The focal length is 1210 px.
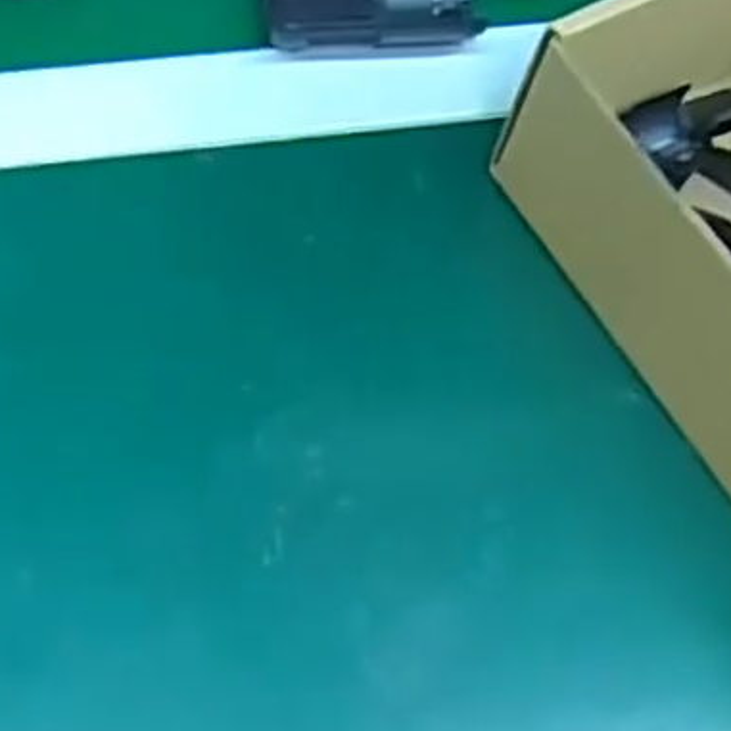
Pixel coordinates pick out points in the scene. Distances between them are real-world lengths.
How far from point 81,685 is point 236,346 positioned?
4.64 inches

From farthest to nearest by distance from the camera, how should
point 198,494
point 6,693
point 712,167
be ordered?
point 712,167
point 198,494
point 6,693

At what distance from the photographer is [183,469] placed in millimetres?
368

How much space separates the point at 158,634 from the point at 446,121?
21.6 centimetres

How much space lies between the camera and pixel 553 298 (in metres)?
0.413

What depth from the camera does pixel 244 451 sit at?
37.4 cm

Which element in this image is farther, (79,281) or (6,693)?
(79,281)

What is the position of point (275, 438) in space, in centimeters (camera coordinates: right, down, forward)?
(-2.9, 2.3, 37.8)

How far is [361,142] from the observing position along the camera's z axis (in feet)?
1.464

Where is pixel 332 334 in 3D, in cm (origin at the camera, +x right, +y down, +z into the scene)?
(-1.1, -1.0, 39.9)

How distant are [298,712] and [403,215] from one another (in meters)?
0.176

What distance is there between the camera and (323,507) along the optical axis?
37.2 cm

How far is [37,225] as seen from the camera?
1.261 feet

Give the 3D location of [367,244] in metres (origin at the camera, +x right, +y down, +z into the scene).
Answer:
(0.000, -0.042, 0.418)

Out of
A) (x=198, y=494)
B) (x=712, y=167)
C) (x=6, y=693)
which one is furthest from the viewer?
(x=712, y=167)

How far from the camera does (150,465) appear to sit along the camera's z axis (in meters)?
0.366

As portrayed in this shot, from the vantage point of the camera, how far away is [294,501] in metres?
0.370

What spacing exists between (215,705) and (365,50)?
238 millimetres

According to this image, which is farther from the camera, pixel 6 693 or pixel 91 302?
pixel 91 302

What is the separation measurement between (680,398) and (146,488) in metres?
0.168

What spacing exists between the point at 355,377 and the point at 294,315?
2.9 centimetres

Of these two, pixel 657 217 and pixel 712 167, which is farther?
pixel 712 167

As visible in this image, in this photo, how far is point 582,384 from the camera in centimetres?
40.1
